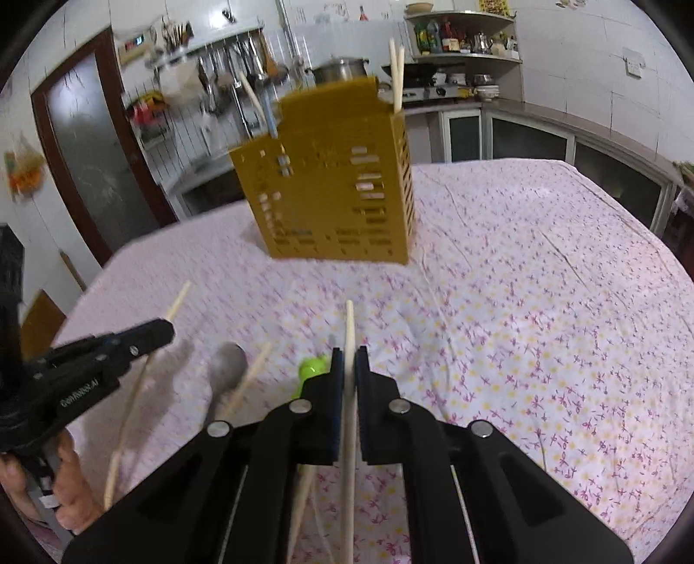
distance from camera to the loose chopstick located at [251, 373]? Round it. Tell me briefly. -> 18 cm or so.
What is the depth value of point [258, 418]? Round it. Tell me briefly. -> Somewhere near 16 cm.
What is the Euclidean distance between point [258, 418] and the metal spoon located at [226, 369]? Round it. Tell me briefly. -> 5 cm or so.
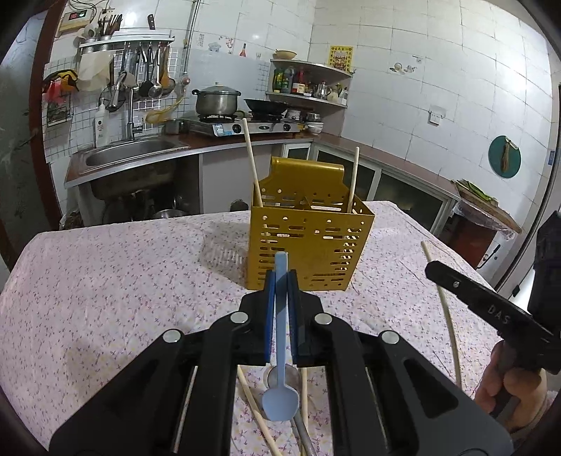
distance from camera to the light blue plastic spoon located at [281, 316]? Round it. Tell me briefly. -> 11 cm or so.
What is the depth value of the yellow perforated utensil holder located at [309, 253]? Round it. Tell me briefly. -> Somewhere near 27 cm.
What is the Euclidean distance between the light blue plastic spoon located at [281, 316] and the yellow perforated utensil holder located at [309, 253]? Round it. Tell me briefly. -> 16 cm or so.
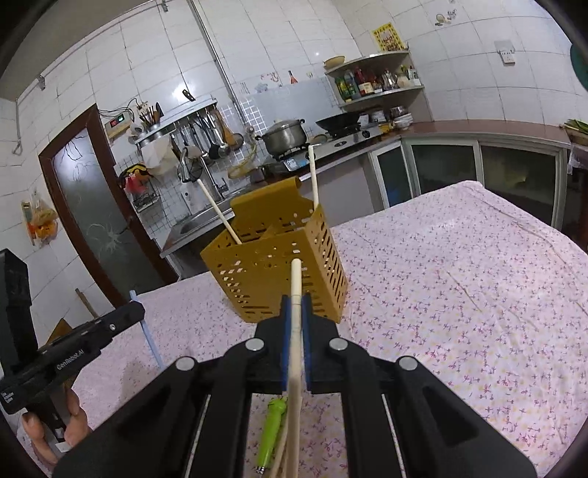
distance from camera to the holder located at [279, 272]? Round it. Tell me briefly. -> 25 cm or so.
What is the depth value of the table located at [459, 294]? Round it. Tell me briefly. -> Somewhere near 21 cm.
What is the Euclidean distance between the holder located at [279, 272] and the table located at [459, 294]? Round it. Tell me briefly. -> 21 cm or so.
